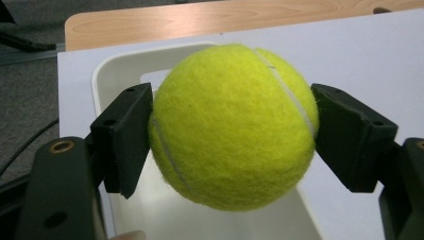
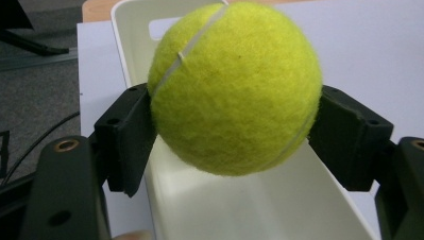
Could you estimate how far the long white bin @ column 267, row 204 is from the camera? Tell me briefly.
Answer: 19.5 centimetres, roughly.
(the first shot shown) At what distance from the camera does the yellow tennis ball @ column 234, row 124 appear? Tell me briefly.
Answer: Looks like 7.4 centimetres.
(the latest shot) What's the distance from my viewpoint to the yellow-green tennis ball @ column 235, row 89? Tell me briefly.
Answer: Approximately 7.4 centimetres.
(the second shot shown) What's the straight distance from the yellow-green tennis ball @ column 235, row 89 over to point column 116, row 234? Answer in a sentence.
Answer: The distance is about 17.4 centimetres.
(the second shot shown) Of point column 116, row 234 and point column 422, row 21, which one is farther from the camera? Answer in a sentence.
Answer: My answer is point column 422, row 21.
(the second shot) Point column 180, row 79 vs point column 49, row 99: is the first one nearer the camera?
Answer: Yes
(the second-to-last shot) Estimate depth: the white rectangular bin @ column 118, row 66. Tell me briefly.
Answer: Somewhere near 16.3 centimetres.
